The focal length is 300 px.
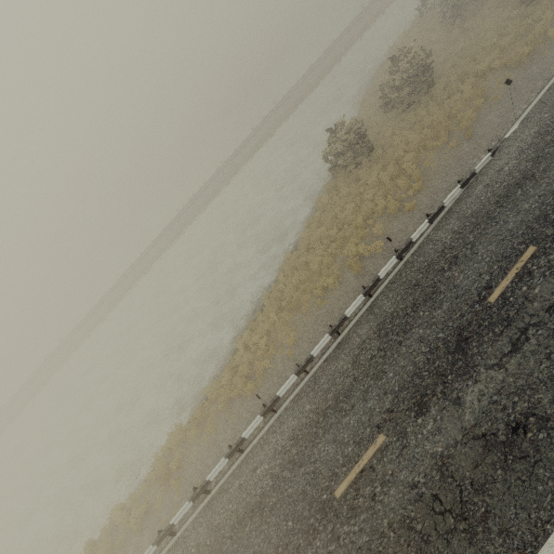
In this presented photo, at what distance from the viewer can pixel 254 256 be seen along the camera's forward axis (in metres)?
21.8

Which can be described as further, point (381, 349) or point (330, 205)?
point (330, 205)

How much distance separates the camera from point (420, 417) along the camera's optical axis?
8.49 m

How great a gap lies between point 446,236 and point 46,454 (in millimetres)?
33544

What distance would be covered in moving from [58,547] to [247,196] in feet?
93.4

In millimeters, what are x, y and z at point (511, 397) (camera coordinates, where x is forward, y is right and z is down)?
(7549, 5893, 3029)

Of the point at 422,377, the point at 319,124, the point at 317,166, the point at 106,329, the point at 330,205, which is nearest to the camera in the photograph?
the point at 422,377

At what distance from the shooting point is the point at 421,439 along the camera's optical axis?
8.18 meters

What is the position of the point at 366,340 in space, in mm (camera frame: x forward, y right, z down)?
(11088, 3316, 2366)

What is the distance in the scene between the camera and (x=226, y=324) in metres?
18.7

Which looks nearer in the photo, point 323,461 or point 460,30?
point 323,461

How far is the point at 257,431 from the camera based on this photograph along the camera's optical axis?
39.3ft

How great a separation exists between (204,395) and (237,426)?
144 inches

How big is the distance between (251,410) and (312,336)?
417 centimetres

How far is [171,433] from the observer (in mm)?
14699

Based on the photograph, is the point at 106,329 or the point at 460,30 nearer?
the point at 460,30

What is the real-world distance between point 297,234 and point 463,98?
1148cm

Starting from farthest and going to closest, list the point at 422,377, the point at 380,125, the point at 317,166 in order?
the point at 317,166 → the point at 380,125 → the point at 422,377

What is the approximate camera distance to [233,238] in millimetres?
25986
